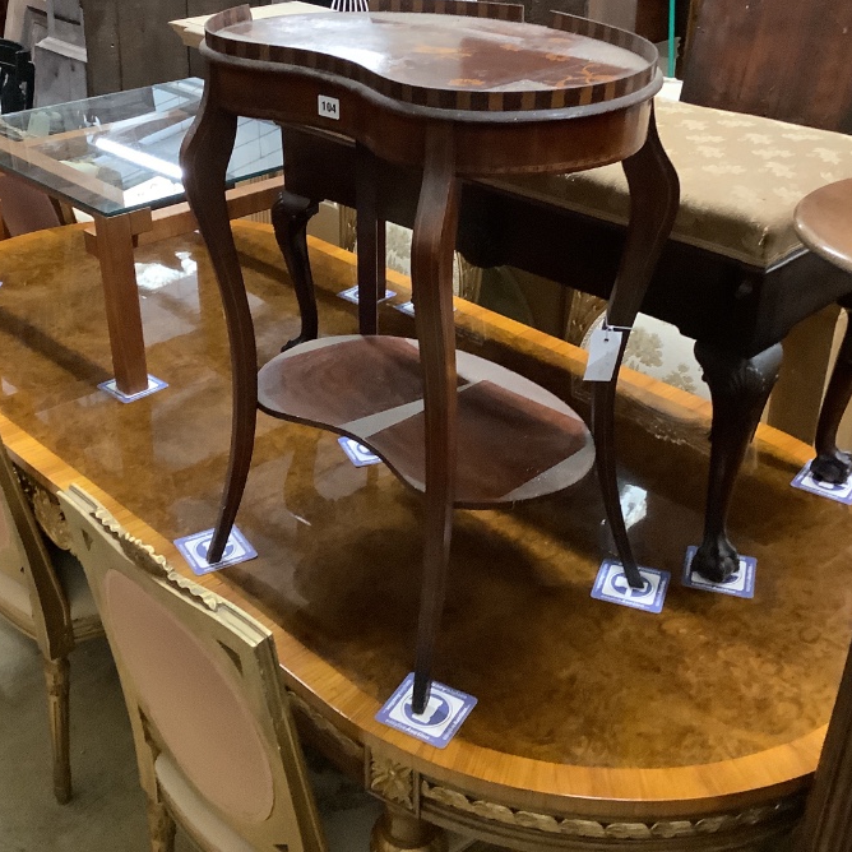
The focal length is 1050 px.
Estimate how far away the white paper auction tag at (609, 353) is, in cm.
128.9
